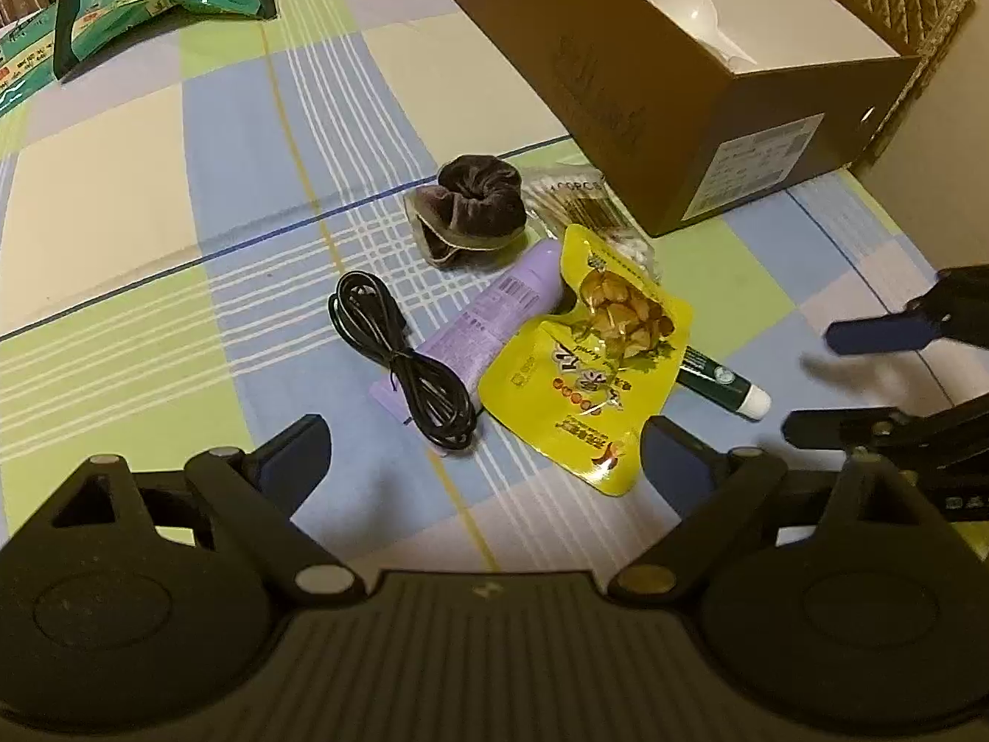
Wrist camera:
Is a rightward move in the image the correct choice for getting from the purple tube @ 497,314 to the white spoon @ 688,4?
yes
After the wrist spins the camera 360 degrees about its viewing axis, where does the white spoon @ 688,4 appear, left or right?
right
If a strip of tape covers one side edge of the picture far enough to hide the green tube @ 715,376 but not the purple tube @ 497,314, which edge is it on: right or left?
right
